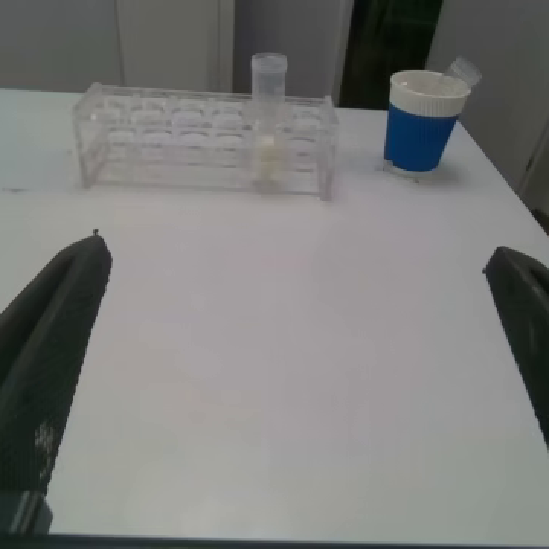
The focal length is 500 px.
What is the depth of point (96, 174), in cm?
47.8
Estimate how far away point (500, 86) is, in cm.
143.8
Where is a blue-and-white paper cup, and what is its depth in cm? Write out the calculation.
Pixel: (429, 93)
Edges: (394, 166), (436, 71)
Span in pixels = √((436 - 394)² + (166 - 71)²) = 104 px
True span ≈ 10.3 cm
Depth = focal length · true span / span in pixels = 500 · 10.3 / 104 = 49.5 cm
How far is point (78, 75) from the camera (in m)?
1.332
